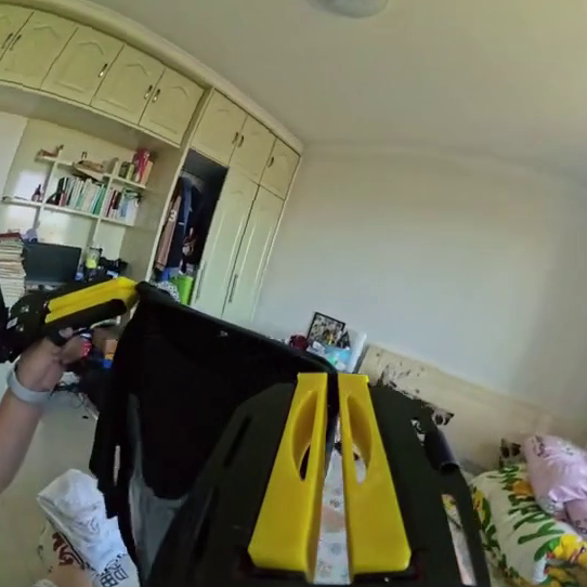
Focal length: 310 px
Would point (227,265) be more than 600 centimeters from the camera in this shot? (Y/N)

N.

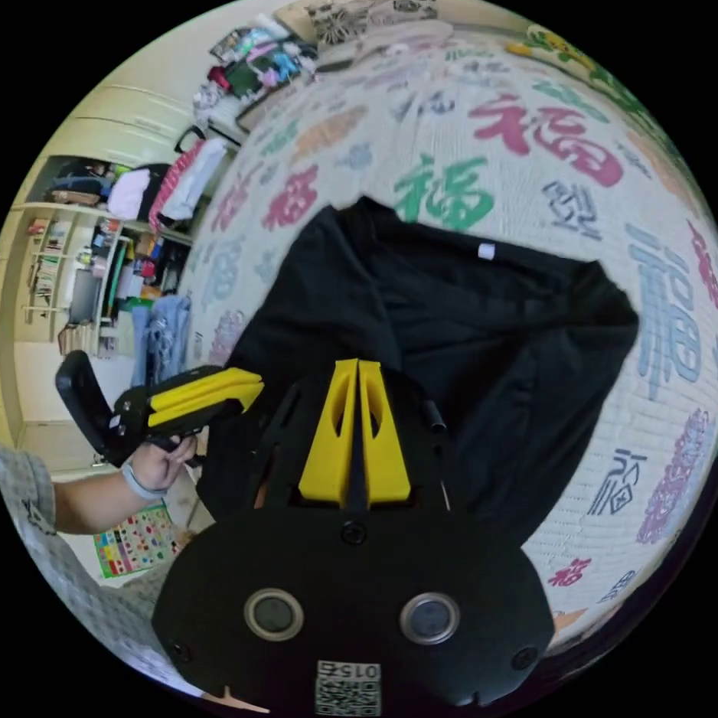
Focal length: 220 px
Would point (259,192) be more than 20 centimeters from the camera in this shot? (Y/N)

Y.

